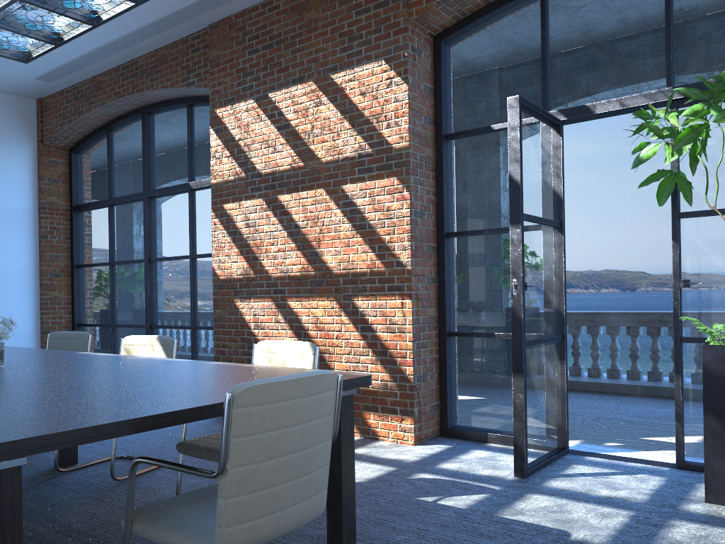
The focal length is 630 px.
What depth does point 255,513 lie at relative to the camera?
80.5 inches

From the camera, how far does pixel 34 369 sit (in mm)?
3515

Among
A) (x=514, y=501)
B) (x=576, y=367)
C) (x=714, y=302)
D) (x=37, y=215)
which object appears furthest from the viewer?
(x=37, y=215)

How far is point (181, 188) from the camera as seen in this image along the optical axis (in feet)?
24.3

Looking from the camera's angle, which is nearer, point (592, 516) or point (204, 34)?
point (592, 516)

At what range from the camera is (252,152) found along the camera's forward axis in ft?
19.9

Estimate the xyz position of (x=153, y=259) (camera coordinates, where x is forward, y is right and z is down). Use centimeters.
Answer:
(780, -260, -47)

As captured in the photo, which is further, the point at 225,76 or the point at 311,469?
the point at 225,76

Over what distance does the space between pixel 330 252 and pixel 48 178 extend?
5.36 metres

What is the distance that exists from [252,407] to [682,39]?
3.92 m

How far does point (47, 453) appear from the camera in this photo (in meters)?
4.91

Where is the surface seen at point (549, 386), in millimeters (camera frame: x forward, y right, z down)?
(4452, 1324, 634)

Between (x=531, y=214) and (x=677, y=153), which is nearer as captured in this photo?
(x=677, y=153)

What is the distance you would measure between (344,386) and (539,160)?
244 centimetres

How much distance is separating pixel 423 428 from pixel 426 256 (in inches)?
54.7

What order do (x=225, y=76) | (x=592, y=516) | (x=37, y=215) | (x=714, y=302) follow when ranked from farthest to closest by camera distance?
1. (x=37, y=215)
2. (x=225, y=76)
3. (x=714, y=302)
4. (x=592, y=516)

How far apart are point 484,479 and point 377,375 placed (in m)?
1.41

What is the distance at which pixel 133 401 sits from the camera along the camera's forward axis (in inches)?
91.3

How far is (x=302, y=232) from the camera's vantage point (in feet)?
18.6

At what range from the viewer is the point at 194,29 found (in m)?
6.53

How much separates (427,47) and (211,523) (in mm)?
4290

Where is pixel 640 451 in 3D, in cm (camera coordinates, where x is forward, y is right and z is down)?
(466, 206, 115)

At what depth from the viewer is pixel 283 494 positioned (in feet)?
6.99
